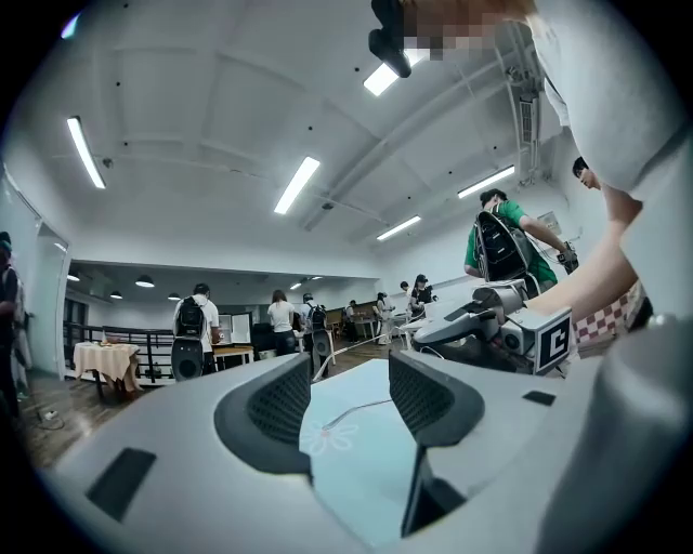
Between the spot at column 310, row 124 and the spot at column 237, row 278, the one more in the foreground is the spot at column 310, row 124.
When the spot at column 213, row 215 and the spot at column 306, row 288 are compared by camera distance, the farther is the spot at column 306, row 288.
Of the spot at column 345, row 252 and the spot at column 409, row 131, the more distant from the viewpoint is the spot at column 345, row 252.
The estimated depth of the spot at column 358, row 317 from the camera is five hundred six centimetres.
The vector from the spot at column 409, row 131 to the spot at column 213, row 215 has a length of three hundred ninety-eight centimetres.
